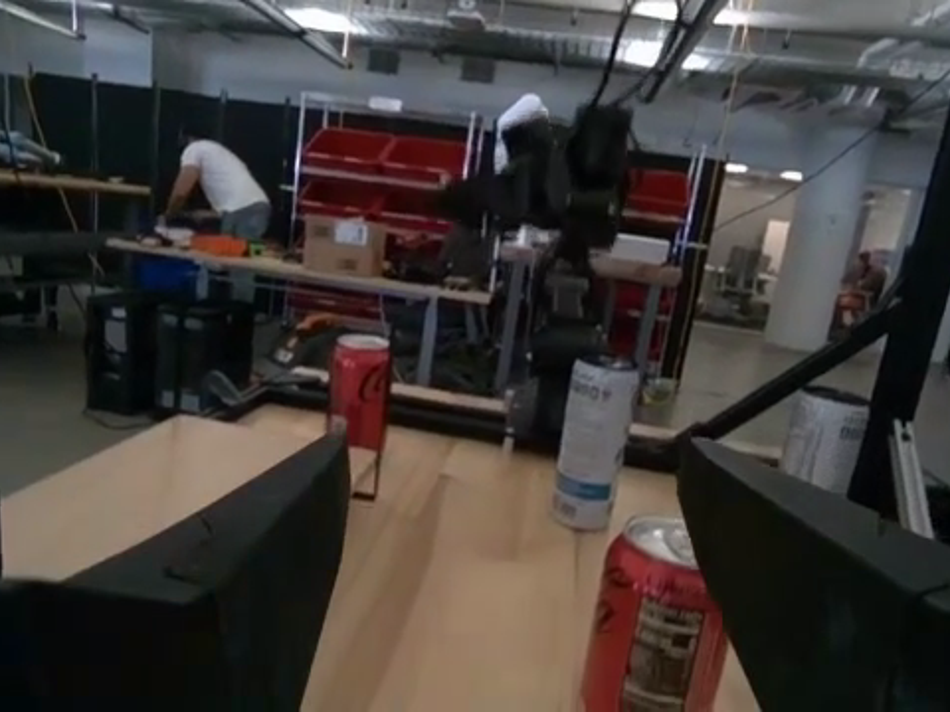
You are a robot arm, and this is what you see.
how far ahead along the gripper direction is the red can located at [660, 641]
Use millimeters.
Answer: 137 millimeters
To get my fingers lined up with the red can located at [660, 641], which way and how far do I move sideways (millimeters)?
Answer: Right 76 millimeters
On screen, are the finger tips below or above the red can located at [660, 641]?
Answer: Above
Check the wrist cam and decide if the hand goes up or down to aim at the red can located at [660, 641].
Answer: Down
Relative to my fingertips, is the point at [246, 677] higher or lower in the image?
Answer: Lower
